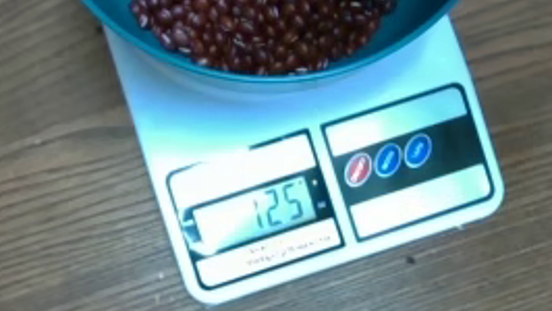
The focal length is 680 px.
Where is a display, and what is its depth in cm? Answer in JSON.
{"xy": [270, 210], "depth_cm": 30.3}
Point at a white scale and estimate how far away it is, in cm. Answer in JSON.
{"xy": [312, 173], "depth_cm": 30.4}
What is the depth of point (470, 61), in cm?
33.0
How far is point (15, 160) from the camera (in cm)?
32.1
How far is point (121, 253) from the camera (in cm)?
31.8
